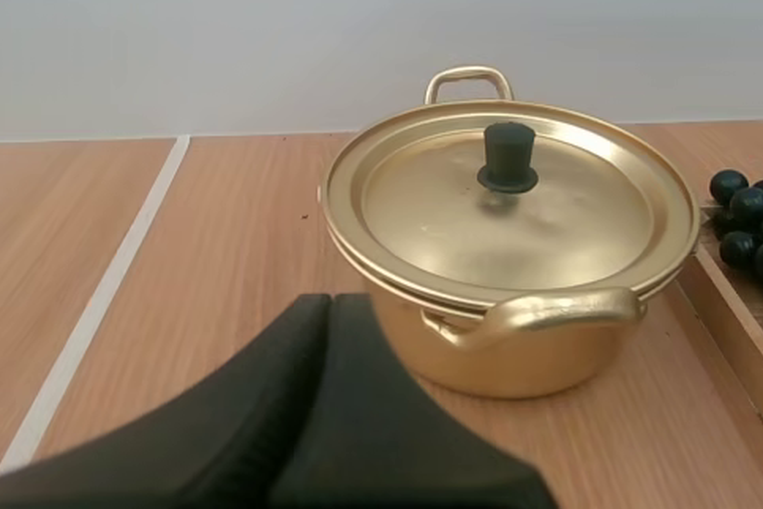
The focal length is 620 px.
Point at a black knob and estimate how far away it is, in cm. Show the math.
Location: (509, 173)
Endpoints: (507, 122), (507, 192)
Apparent size = 192 − 122 = 70 px
Real size ≈ 3.2 cm
Depth = focal length × real size ÷ apparent size = 620 × 3.2 ÷ 70 = 28.3 cm
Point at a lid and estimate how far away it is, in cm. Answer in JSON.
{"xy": [435, 199], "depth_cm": 27.9}
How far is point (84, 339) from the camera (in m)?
0.309
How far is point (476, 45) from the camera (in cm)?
46.8
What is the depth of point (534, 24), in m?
0.462
